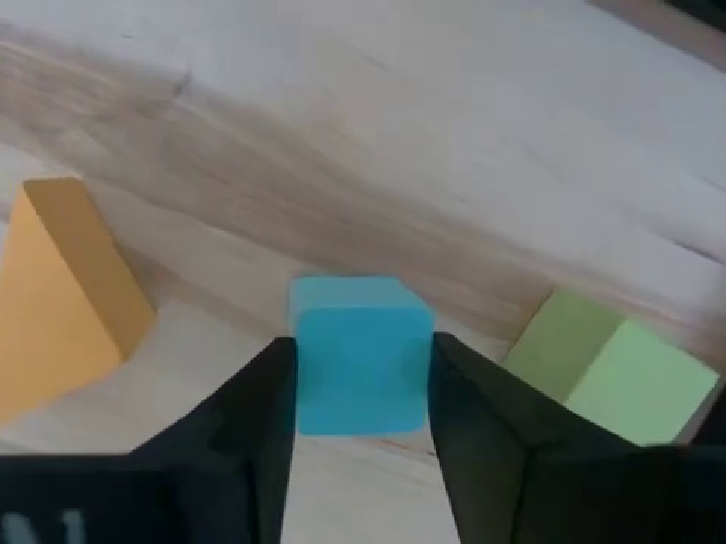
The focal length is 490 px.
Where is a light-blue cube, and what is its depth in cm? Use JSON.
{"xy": [360, 319], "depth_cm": 9.6}
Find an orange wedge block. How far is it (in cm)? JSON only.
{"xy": [71, 315], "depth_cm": 10.0}
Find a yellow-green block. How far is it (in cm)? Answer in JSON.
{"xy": [596, 361], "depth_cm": 10.8}
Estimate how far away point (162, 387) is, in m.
0.134
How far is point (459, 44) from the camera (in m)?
0.119
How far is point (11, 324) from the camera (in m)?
0.099
